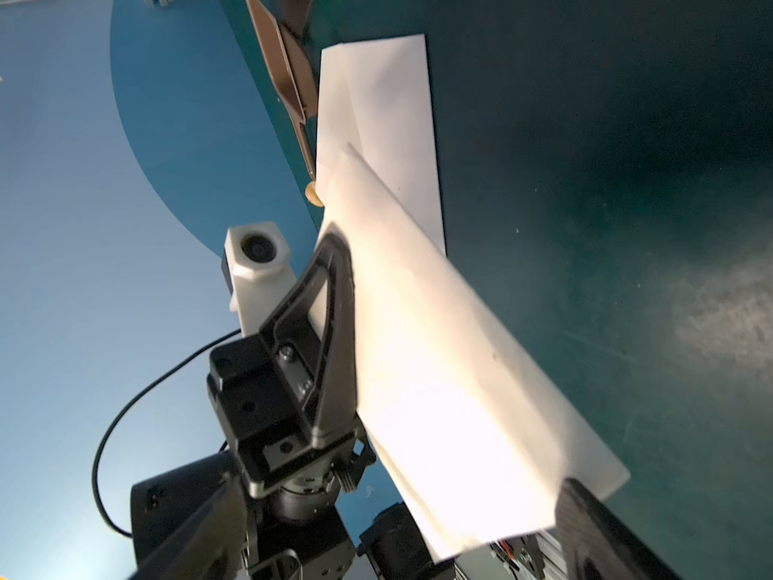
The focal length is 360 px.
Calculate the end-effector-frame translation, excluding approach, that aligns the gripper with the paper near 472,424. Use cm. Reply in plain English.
The horizontal and vertical correction to target the paper near 472,424 is 2.4 centimetres to the right and 0.7 centimetres up.
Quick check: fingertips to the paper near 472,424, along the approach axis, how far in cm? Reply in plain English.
The remaining forward travel before the fingers are even with the paper near 472,424 is 2.2 centimetres.
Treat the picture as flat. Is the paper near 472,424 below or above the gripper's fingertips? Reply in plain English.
The paper near 472,424 appears above the gripper's fingertips in the picture.
